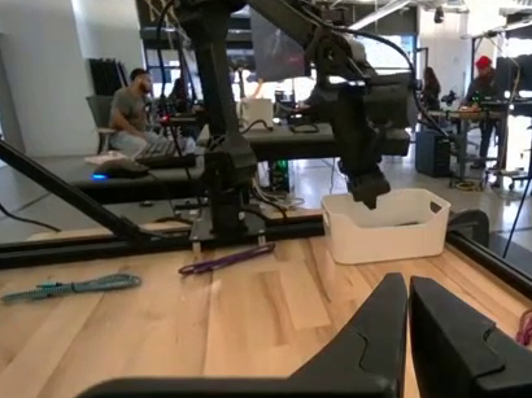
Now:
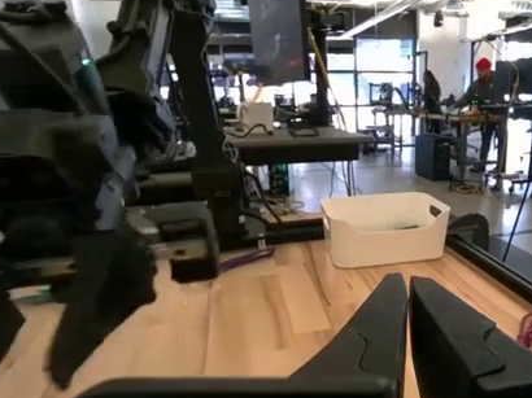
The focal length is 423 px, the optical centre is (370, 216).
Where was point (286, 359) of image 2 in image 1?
[286, 356]
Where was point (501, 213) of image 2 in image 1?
[501, 210]
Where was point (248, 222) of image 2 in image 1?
[247, 218]
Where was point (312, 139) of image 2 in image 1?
[312, 135]
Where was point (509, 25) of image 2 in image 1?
[510, 21]
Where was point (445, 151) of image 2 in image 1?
[445, 147]
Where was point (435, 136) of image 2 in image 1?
[435, 133]
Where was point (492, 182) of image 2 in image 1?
[492, 179]
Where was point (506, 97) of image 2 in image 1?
[507, 94]
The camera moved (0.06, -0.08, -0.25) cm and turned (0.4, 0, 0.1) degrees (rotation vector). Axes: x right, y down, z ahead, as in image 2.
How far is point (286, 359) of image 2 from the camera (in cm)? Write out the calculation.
Match in image 1: (286, 356)
Lens distortion: small
Without the rotation = (286, 356) rotated by (-0.4, 0, -0.1) degrees = (286, 359)
Parallax in x = 286 - 286 = 0 px, too small to triangulate
Depth: about 42.9 cm
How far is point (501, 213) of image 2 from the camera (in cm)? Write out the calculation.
Match in image 1: (501, 210)
Lens distortion: small
Without the rotation = (501, 210) rotated by (-0.4, 0, -0.1) degrees = (501, 213)
Parallax in x = 501 - 501 = 0 px, too small to triangulate
Depth: about 370.0 cm
